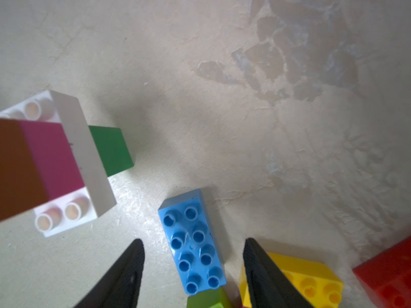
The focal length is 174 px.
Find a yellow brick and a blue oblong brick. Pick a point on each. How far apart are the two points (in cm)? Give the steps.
Yellow brick: pixel (307, 274), depth ≈ 12.2 cm
Blue oblong brick: pixel (191, 242), depth ≈ 12.7 cm
Difference across the image ≈ 8.4 cm
Depth difference = 12.7 - 12.2 = 0.5 cm
Straight-line distance = √(difference across the image² + depth difference²) = √(8.4² + 0.5²) = 8.4 cm
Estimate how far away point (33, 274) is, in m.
0.160
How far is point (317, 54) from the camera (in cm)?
12.8
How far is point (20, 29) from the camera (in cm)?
14.2
